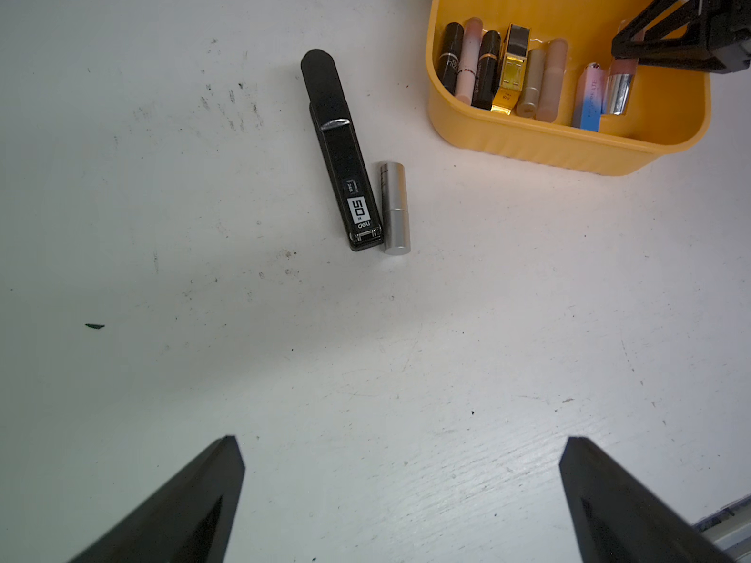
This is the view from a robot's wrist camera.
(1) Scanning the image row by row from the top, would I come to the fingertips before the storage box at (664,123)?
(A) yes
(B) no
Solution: (B)
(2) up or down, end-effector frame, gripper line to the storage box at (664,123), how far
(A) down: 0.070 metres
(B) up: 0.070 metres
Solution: (B)
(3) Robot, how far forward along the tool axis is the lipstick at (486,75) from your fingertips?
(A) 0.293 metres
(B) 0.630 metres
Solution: (A)
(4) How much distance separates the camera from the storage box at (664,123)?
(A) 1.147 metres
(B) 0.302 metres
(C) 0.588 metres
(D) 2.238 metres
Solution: (B)
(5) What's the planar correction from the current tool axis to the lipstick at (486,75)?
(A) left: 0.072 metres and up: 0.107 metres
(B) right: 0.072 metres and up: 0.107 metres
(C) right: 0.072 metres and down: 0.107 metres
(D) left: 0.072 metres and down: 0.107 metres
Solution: (B)
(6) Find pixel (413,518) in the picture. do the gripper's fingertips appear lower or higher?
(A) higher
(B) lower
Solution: (A)
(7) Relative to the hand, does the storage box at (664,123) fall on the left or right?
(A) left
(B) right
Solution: (B)
